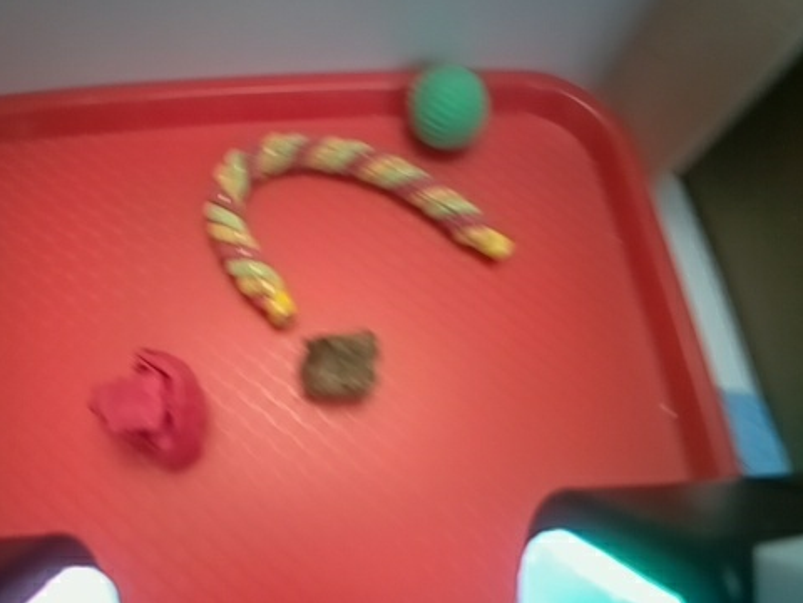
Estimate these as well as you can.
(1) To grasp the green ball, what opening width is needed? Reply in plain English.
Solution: The real width of the green ball is roughly 4.1 centimetres.
